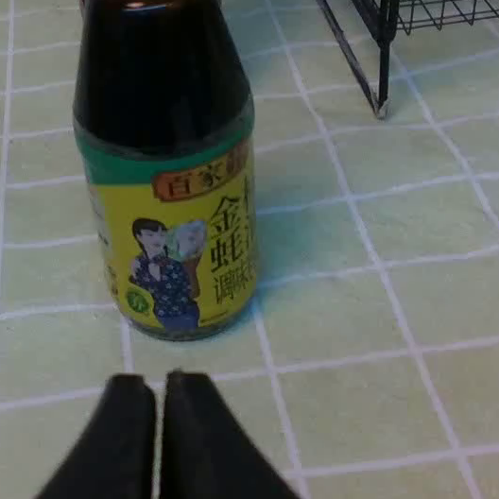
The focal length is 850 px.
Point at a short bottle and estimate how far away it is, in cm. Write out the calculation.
Pixel: (169, 138)
Endpoints: (72, 108), (253, 103)
Size in pixels = √((253 - 72)² + (108 - 103)²) = 181 px
Actual size ≈ 5.3 cm
Distance = focal length · actual size / size in pixels = 850 · 5.3 / 181 = 24.9 cm
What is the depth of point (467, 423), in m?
0.26
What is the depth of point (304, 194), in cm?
35.0
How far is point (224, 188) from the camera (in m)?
0.26
